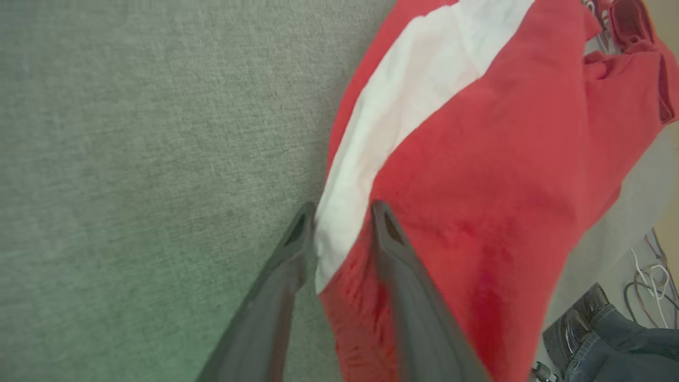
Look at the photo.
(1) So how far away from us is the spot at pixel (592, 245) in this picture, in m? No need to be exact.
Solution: 0.20 metres.
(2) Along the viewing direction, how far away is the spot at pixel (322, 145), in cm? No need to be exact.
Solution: 12 centimetres.
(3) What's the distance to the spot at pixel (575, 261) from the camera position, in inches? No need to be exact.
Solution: 7 inches.
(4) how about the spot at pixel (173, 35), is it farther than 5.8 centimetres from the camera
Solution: Yes.
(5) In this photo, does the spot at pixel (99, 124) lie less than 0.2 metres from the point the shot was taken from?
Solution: Yes.
